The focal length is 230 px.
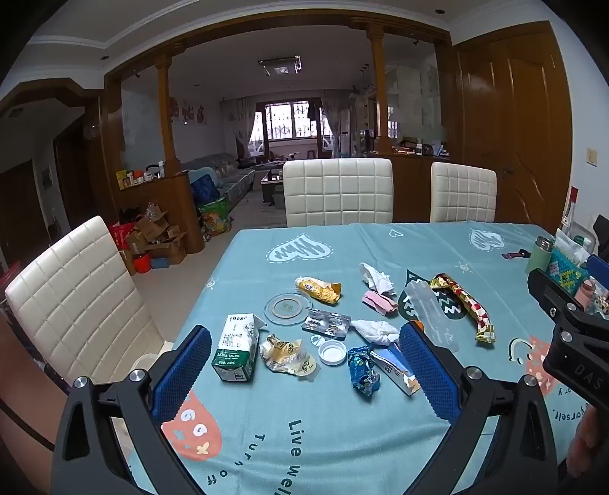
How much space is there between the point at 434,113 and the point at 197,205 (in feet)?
9.506

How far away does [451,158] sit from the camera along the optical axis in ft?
6.084

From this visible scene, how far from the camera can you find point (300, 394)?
0.264 metres

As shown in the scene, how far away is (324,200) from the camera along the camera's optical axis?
0.804 m

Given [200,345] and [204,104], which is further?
[204,104]

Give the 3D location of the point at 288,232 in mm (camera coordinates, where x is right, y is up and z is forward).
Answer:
(-49, 80, 703)

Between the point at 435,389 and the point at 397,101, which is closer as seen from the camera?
the point at 435,389

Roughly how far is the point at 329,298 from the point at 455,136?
2314 mm

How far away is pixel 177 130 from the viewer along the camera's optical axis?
303.6 cm

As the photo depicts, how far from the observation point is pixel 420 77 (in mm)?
1870

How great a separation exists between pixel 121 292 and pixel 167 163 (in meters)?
1.888

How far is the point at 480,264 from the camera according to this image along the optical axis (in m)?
0.480

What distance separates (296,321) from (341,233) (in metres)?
0.361

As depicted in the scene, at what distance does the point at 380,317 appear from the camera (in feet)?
1.229

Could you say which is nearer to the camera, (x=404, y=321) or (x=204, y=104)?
(x=404, y=321)

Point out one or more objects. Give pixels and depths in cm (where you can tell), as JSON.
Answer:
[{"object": "blister pack", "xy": [326, 323], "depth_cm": 36.9}, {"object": "crumpled cream wrapper", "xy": [286, 354], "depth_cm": 29.9}, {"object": "white cap", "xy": [332, 351], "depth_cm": 32.2}, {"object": "yellow wrapper", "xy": [319, 290], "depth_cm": 42.0}, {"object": "glass coaster", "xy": [284, 307]}, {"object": "blue foil wrapper", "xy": [364, 371], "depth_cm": 25.0}]

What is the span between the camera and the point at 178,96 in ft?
9.304

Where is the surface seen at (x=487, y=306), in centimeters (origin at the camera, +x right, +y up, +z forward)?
(36.2, -9.5, 35.3)
